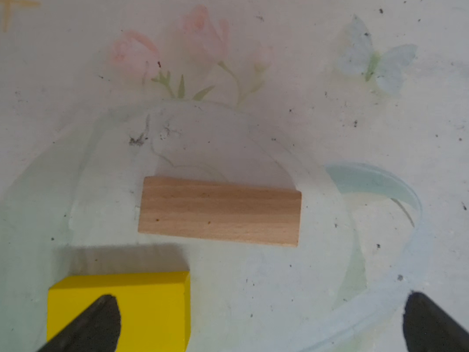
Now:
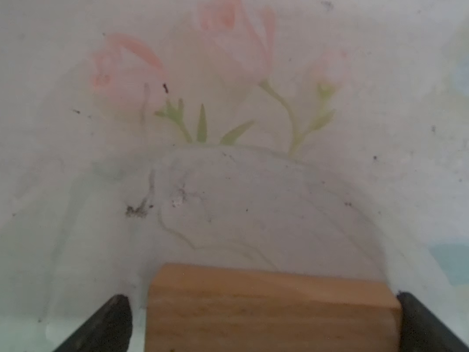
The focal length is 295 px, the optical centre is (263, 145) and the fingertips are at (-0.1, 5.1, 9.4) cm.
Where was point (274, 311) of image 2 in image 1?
[223, 195]
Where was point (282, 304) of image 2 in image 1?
[227, 190]
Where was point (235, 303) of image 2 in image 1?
[198, 189]
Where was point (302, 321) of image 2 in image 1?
[240, 201]
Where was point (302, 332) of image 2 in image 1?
[240, 208]
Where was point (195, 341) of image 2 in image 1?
[172, 214]
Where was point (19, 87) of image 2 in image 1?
[64, 61]
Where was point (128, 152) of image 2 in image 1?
[133, 103]
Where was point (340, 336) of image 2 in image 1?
[264, 211]
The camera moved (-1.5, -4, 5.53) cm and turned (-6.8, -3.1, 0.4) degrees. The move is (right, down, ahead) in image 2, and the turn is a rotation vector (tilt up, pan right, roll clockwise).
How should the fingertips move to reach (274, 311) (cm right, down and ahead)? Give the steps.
In image 1: (223, 195)
Lens distortion: small
With the camera's turn undone = (223, 195) rotated by (6.8, 3.1, -0.4) degrees = (240, 160)
Shift in y = 160 - 311 = -151 px
Pixels from centre = 160 - 145 = 15 px
Depth = (focal length · move down - pixels from centre · move ahead) / shift = (295 · (-4) - 15 · 5.53) / (-151) = (-1180 - 82.95) / (-151) = -1262.95 / (-151) = 8.4 cm
Right of the camera ≈ 0.3 cm
Down from the camera ≈ 4.4 cm
From the fingertips = (right, down, depth) - fingertips = (0.3, 4.4, 8.4) - (-0.1, 5.1, 9.4) = (0.4, -0.7, -1.0) cm
Between the fingers? maybe
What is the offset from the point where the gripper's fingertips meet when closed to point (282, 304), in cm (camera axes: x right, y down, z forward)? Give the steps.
In image 1: (227, 190)
Lens distortion: small
With the camera's turn undone = (227, 190) rotated by (6.8, 3.1, -0.4) degrees = (244, 155)
Shift in y = 155 - 304 = -149 px
Pixels from centre = 155 - 145 = 10 px
Depth = (focal length · move down - pixels from centre · move ahead) / shift = (295 · (-4) - 10 · 5.53) / (-149) = (-1180 - 55.3) / (-149) = -1235.3 / (-149) = 8.3 cm
Right of the camera ≈ 0.5 cm
Down from the camera ≈ 4.2 cm
From the fingertips = (right, down, depth) - fingertips = (0.5, 4.2, 8.3) - (-0.1, 5.1, 9.4) = (0.6, -0.9, -1.1) cm
Between the fingers? maybe
